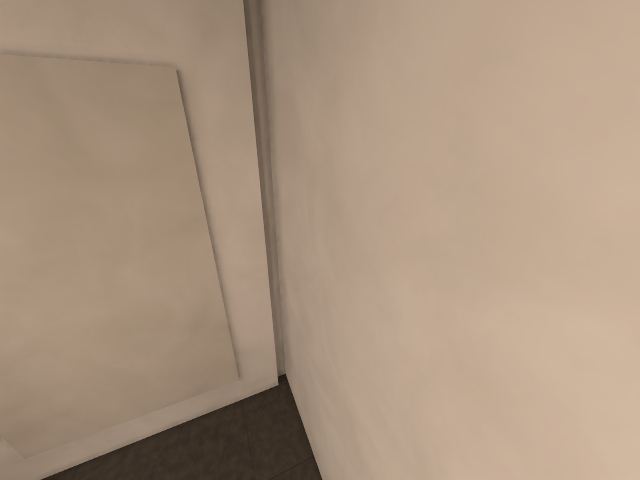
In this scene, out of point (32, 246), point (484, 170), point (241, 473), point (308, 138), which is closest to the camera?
point (484, 170)

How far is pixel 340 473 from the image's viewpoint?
110.6 centimetres

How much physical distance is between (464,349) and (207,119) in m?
1.16

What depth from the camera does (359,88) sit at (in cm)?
50.9

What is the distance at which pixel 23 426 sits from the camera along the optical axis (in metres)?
1.25

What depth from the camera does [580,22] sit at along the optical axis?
0.21 m

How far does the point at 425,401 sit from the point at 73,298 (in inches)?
55.97

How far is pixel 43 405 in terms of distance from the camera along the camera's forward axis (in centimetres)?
124.2

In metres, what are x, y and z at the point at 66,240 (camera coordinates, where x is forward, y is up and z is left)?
(0.995, -0.002, 1.009)

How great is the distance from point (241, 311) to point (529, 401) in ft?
4.71

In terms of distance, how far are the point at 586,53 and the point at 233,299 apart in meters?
1.53

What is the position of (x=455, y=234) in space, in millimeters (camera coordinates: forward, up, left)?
(363, 8, -197)

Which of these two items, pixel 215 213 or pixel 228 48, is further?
pixel 215 213

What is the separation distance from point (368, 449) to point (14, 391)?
1.61 metres

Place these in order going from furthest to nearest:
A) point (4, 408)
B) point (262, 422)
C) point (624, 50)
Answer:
point (262, 422), point (4, 408), point (624, 50)

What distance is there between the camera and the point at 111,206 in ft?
3.31

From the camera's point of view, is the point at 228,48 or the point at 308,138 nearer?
the point at 308,138

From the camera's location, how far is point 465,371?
1.276ft

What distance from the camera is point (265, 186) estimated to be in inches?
52.05

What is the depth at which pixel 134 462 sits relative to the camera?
1519 millimetres

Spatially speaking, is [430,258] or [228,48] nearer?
[430,258]

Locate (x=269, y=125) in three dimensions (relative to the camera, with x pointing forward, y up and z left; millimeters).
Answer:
(1186, 544, 240)

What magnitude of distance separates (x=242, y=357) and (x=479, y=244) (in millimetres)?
1725
